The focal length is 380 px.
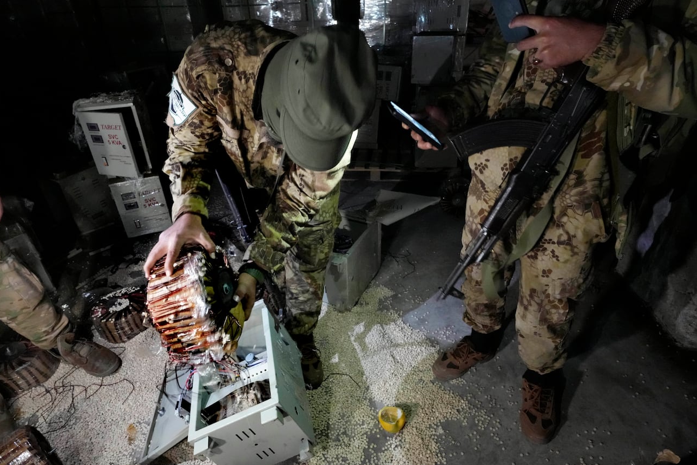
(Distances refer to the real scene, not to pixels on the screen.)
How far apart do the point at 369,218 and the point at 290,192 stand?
1.25 meters

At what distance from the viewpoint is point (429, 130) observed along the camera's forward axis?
1615mm

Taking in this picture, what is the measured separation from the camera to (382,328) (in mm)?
2485

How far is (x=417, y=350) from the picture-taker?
2344mm

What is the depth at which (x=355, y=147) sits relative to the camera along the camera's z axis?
4.26 metres

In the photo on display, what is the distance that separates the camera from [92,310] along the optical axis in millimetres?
2641

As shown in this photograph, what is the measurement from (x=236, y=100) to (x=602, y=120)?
54.4 inches

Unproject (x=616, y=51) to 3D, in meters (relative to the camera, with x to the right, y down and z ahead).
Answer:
(0.73, -0.50, 1.05)

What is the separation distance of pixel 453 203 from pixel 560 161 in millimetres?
1925

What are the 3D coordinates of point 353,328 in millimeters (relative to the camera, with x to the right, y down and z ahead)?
(29, 618, 2485)

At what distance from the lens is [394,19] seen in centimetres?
408

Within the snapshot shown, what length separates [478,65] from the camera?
177 centimetres

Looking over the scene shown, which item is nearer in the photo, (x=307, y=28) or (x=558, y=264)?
(x=558, y=264)

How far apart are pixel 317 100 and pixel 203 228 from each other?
2.35 ft

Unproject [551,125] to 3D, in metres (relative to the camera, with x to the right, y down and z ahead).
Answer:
(0.73, -0.39, 1.38)

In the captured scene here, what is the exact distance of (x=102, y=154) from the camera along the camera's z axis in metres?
3.09

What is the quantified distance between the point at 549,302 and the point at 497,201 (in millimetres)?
522

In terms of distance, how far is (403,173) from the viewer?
4231 millimetres

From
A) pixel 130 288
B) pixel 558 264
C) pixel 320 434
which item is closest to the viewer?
pixel 558 264

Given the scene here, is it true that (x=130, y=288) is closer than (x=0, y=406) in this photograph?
No

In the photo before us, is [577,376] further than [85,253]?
No

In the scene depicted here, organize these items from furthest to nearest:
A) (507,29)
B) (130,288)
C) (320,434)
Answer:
(130,288), (320,434), (507,29)

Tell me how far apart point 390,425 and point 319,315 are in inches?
28.2
